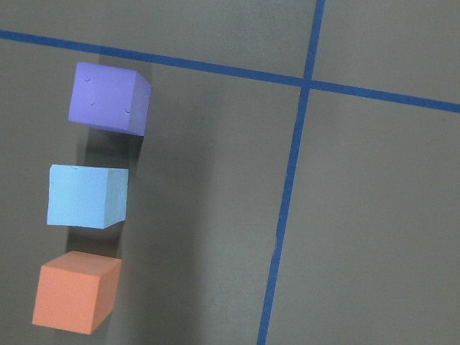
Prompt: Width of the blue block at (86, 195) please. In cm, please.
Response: 5.7 centimetres

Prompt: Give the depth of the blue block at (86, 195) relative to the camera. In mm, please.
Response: 311 millimetres

